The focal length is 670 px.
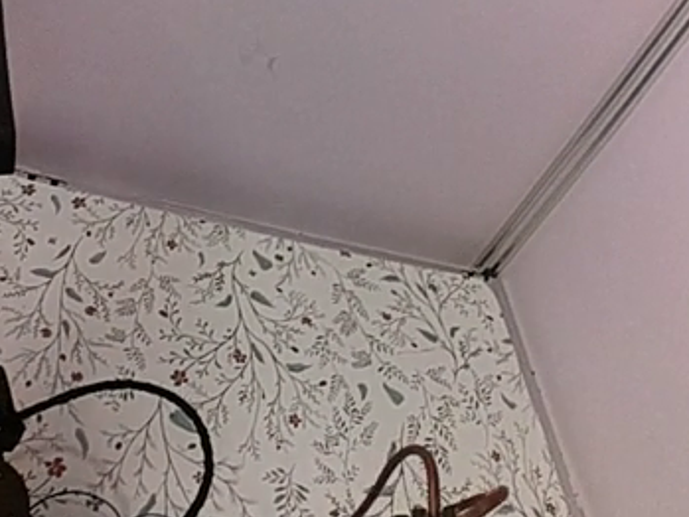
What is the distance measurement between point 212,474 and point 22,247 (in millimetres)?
316

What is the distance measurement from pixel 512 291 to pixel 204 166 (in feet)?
1.593

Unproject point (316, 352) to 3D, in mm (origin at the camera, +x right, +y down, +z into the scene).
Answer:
(-32, 107, 768)

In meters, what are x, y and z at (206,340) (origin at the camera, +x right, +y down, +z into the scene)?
(-0.149, 0.089, 0.714)

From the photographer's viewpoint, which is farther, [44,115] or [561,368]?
[561,368]

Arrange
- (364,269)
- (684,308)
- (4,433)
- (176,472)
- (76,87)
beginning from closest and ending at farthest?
1. (4,433)
2. (176,472)
3. (684,308)
4. (76,87)
5. (364,269)

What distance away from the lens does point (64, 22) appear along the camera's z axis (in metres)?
0.680

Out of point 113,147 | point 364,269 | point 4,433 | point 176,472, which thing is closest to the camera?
point 4,433

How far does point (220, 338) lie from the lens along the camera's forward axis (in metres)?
0.723

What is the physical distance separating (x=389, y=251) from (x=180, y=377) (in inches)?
16.35

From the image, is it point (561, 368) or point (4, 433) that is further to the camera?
point (561, 368)

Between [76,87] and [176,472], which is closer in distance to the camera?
[176,472]

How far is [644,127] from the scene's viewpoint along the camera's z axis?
790 mm

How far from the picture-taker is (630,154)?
80.8 cm

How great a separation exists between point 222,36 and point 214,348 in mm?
342

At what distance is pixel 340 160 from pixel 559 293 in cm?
34.9

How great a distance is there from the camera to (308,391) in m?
0.725

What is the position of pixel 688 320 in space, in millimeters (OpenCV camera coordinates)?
(380, 76, 681)

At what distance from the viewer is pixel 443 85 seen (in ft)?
2.623

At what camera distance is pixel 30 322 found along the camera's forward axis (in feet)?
2.064

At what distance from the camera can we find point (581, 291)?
2.804 feet

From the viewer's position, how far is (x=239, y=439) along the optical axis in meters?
0.651

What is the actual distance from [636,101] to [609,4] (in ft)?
0.475
